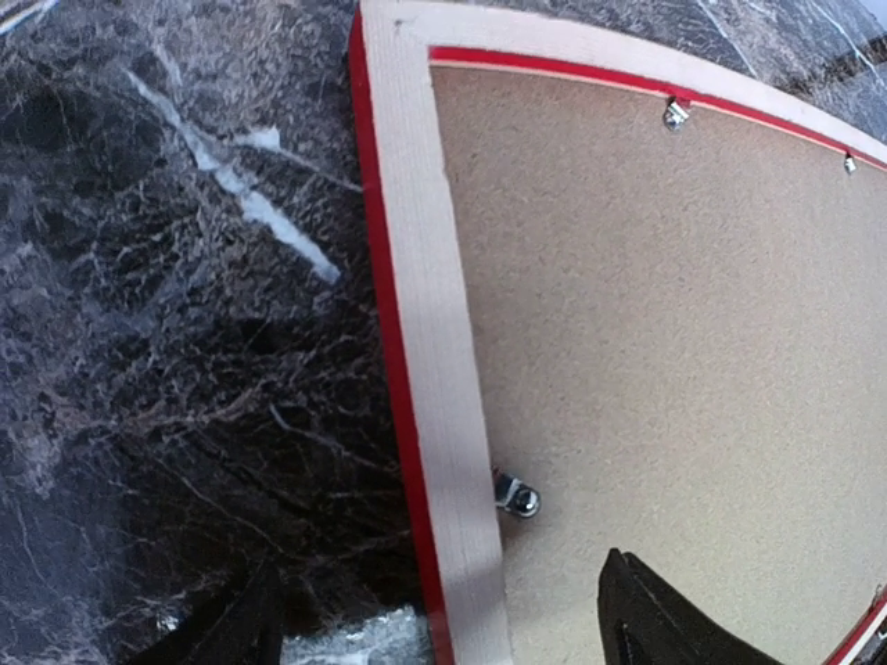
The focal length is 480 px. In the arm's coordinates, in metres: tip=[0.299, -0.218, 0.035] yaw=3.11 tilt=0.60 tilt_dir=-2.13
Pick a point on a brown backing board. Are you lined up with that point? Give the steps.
Brown backing board: at (679, 308)
Going straight down, the gripper lands at: (436, 579)
Error right in the image ≈ 0.088 m
Error up in the image ≈ 0.066 m
Image right, in the arm's axes = (cos(yaw), sin(yaw)) = (cos(3.11), sin(3.11)) = (-1.000, 0.032)
Image up, in the arm's axes = (-sin(yaw), cos(yaw)) = (-0.032, -1.000)
Move = error right × image right + error up × image up = 0.088 × (-1.000, 0.032) + 0.066 × (-0.032, -1.000) = (-0.090, -0.063) m
Goal = tip + move = (0.299, -0.218) + (-0.090, -0.063) = (0.209, -0.281) m
Distance to move = √((-0.090)² + (-0.063)²) = 0.110 m
Lined up (within 0.02 m)? 0.110 ≥ 0.02, so no
